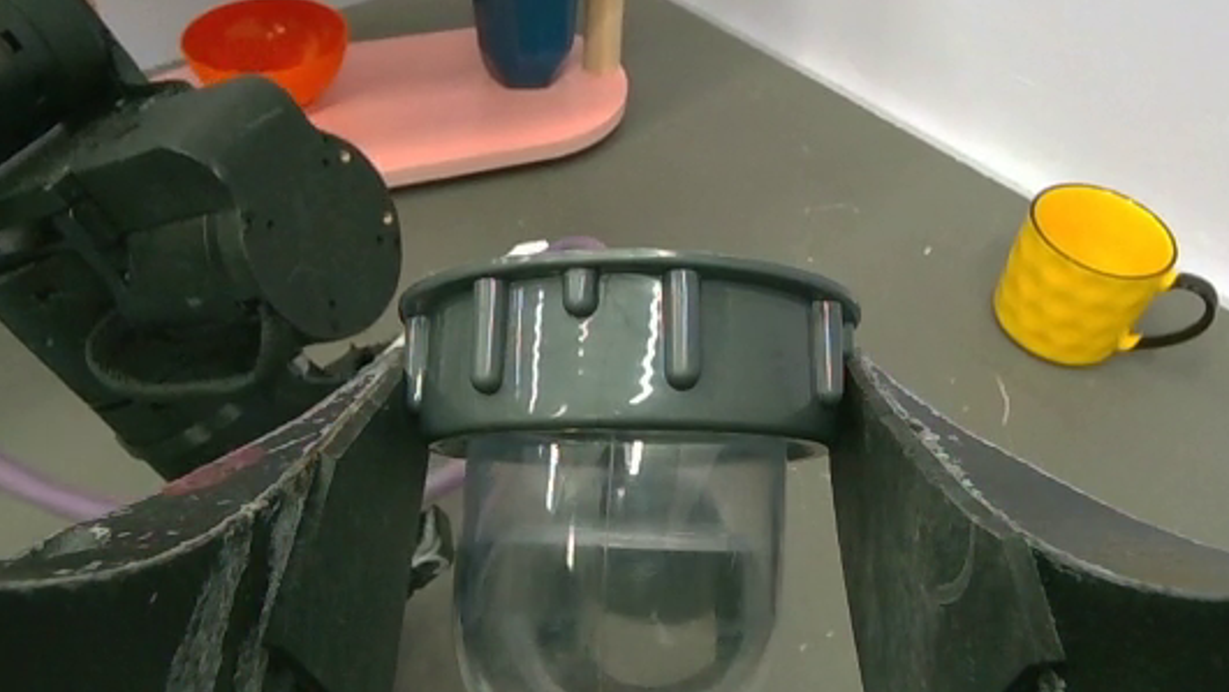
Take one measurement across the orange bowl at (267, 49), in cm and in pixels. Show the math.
True size: about 11.3 cm
Edges: (188, 25), (341, 62)
Size in pixels = sqrt((341 - 188)^2 + (62 - 25)^2) = 157 px
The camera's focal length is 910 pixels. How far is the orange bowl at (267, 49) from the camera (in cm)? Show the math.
Distance = focal length * true size / size in pixels = 910 * 11.3 / 157 = 65.5 cm
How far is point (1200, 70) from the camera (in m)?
0.62
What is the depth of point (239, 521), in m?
0.08
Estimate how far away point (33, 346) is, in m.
0.25
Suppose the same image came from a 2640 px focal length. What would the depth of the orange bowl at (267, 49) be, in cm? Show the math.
Distance = focal length * true size / size in pixels = 2640 * 11.3 / 157 = 190.0 cm
